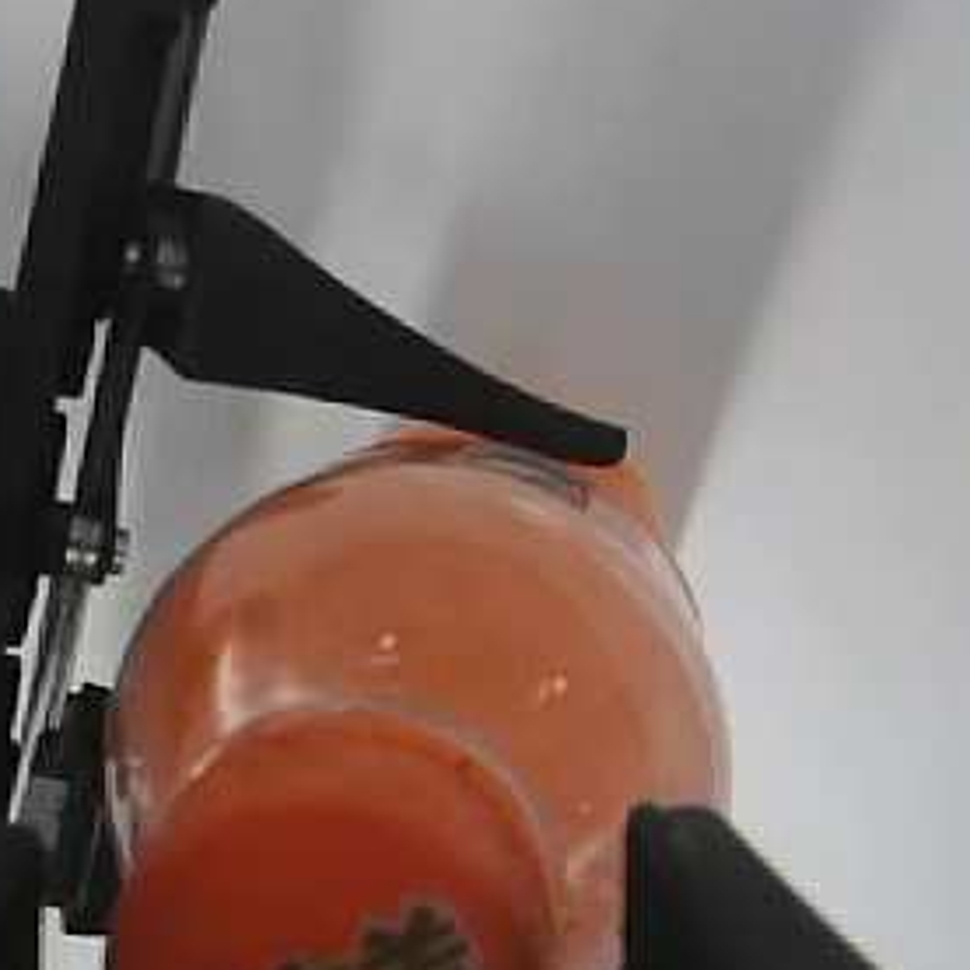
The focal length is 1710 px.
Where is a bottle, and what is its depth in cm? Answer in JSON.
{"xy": [292, 828], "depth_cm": 11.1}
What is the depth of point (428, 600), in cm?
15.3
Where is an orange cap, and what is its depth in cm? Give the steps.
Location: (330, 915)
Endpoints: (110, 959), (537, 959)
Span in pixels = 537 - 110 = 427 px
True span ~ 2.8 cm
Depth = focal length * true span / span in pixels = 1710 * 2.8 / 427 = 11.2 cm
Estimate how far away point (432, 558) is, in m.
0.158
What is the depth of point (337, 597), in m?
0.155
